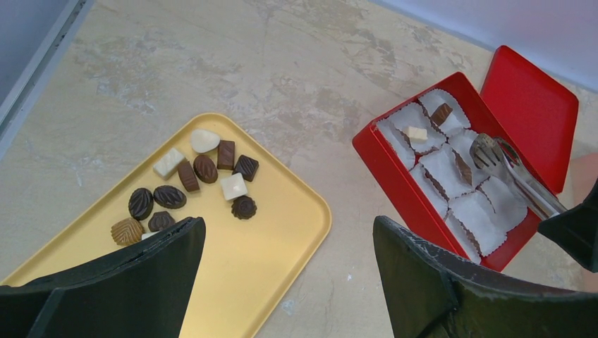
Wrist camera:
Q1. For 'the gripper does not have the white cube at (x=233, y=183) on its ___ side' to be inaccurate in the camera view, which word goes in the blank, right or left?
A1. left

Q2. If an object sitting exactly at the photo's centre swapped places with the red box at (x=410, y=201), which way would that object move, left or right?
A2. right

